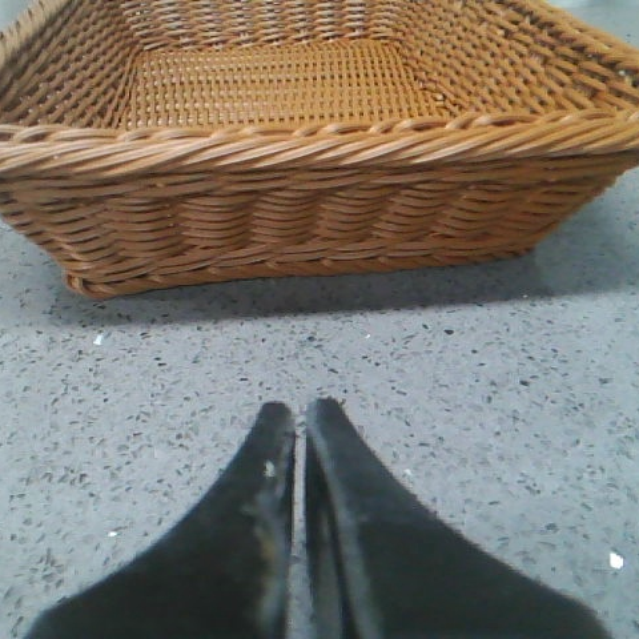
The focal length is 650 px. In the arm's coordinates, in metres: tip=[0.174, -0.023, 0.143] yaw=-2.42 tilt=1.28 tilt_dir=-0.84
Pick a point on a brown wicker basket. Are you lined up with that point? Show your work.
Brown wicker basket: pixel (296, 200)
Going straight down, the gripper lands at: (287, 598)
Offset right in the picture ≈ 0.000 m
Offset up in the picture ≈ 0.106 m
Picture right, in the arm's axes = (cos(yaw), sin(yaw)) = (cos(-2.42), sin(-2.42)) = (-0.751, -0.661)
Picture up, in the arm's axes = (-sin(yaw), cos(yaw)) = (0.661, -0.751)
Move = offset right * picture right + offset up * picture up = 0.000 * (-0.751, -0.661) + 0.106 * (0.661, -0.751) = (0.070, -0.080) m
New position = tip + move = (0.174, -0.023) + (0.070, -0.080) = (0.244, -0.103) m
Distance to move = sqrt(0.070^2 + (-0.080)^2) = 0.106 m
Lined up (within 0.02 m)? 0.106 >= 0.02, so no
